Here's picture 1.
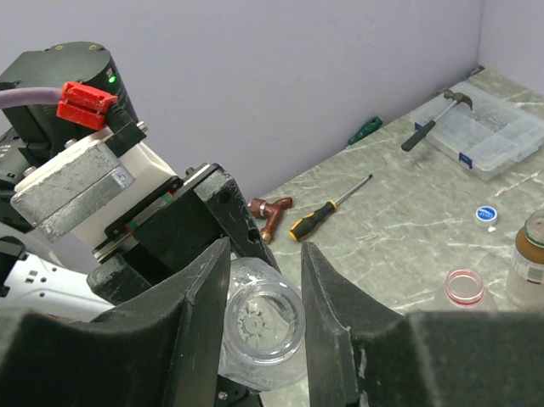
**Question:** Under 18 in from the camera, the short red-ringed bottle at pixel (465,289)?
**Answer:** yes

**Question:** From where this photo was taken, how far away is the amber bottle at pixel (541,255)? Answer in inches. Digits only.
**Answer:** 15.1

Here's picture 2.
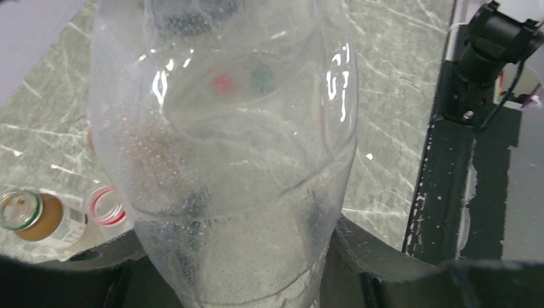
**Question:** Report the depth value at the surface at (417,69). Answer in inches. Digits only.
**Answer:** 22.1

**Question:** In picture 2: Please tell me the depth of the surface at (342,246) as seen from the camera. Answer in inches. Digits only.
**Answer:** 3.4

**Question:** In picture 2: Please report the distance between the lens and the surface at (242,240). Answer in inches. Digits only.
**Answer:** 2.7

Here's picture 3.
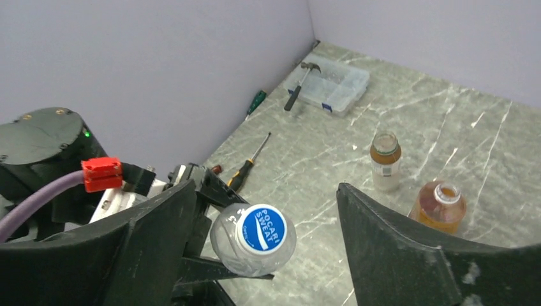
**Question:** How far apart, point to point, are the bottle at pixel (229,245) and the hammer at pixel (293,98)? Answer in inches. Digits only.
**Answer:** 23.7

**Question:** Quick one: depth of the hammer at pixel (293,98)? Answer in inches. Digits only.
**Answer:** 28.8

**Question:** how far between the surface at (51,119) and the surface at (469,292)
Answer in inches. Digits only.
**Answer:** 10.4

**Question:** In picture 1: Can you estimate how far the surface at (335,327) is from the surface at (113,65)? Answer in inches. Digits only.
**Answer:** 8.4

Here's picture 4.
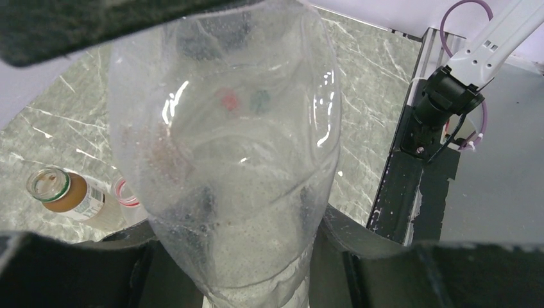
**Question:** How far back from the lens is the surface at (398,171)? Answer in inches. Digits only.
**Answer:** 20.6

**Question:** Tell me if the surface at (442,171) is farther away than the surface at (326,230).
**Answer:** yes

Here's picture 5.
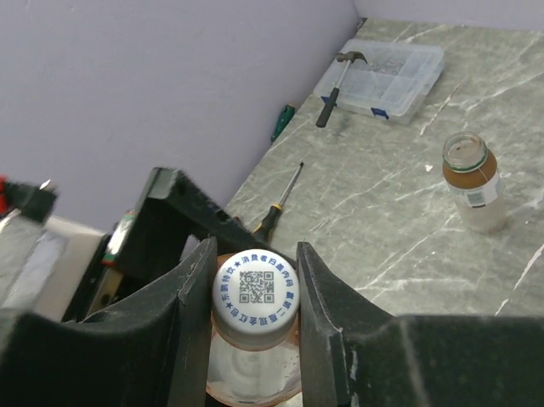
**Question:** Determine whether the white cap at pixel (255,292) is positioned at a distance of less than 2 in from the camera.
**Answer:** no

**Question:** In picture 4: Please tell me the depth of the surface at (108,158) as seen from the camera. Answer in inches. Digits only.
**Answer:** 20.3

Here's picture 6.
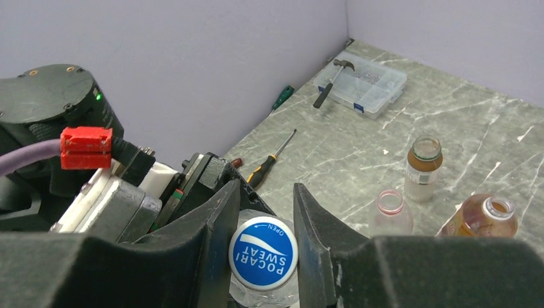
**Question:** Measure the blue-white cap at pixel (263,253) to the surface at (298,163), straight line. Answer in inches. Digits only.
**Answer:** 22.7

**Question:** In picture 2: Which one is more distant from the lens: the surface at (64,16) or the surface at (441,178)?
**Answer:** surface at (64,16)

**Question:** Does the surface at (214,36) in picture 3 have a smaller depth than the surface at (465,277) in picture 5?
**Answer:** no

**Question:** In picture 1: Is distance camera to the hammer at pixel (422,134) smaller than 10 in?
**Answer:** no

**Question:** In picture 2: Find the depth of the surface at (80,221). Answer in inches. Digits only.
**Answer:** 15.4

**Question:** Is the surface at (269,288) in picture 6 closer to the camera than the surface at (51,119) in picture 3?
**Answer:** yes

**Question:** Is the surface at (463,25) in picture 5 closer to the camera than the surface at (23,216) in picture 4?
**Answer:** no

